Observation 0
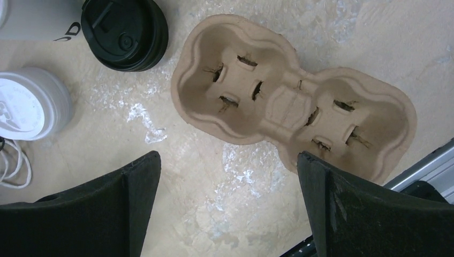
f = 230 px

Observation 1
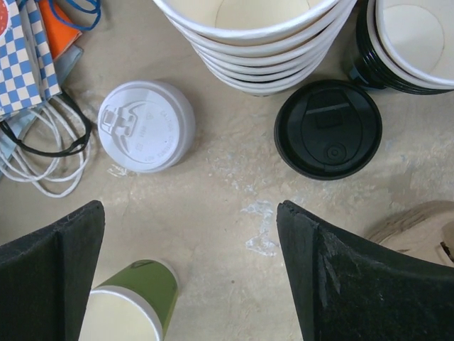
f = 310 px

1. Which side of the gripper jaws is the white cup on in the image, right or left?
right
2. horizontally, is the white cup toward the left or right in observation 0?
left
